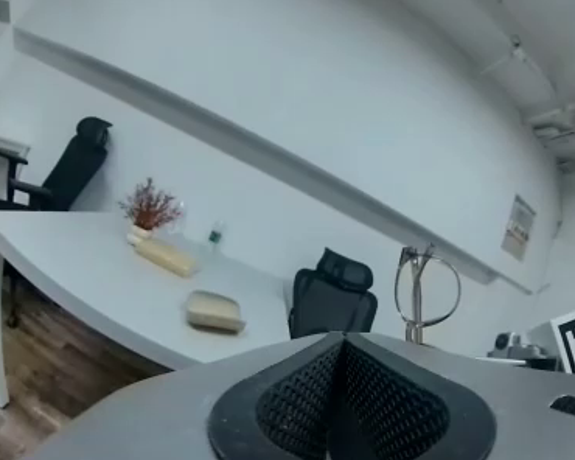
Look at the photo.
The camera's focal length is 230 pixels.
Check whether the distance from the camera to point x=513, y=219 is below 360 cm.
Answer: Yes
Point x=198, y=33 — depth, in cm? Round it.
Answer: 120
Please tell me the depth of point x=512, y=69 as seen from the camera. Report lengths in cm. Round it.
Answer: 115
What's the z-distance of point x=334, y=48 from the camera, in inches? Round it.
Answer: 50
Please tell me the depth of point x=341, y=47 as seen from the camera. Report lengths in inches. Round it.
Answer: 50
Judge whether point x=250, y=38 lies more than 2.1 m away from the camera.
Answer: No
